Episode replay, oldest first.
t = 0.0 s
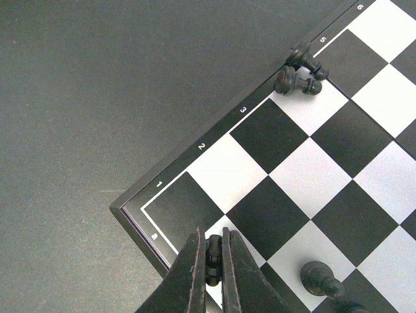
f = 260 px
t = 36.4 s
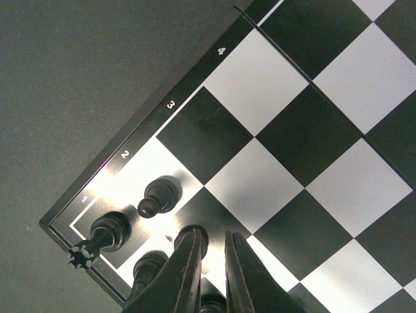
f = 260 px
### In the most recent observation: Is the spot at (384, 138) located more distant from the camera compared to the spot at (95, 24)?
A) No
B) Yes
A) No

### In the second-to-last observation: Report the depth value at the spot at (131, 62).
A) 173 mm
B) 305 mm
A) 173 mm

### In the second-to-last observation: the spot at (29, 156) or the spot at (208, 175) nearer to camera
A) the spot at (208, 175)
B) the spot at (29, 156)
A) the spot at (208, 175)

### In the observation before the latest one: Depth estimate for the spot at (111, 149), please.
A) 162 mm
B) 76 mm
A) 162 mm

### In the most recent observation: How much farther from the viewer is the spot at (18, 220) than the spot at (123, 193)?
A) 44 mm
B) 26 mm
B) 26 mm

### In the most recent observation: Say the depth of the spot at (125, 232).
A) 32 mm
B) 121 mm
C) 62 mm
B) 121 mm

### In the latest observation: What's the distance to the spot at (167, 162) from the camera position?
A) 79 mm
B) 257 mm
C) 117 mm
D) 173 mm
C) 117 mm

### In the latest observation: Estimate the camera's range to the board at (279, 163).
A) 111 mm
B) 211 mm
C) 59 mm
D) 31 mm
A) 111 mm

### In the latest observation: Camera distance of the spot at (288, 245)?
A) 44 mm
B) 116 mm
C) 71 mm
B) 116 mm

